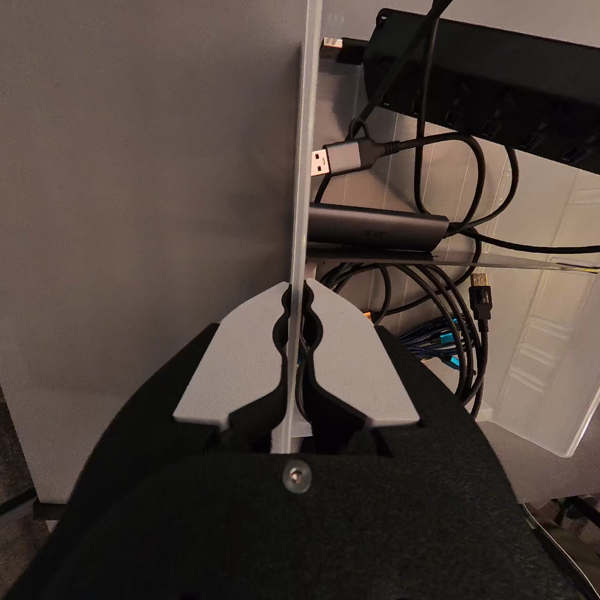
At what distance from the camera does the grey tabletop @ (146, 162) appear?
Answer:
17.3 centimetres
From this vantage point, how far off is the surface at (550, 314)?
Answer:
19.2 centimetres
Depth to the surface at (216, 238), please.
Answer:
19.6 centimetres
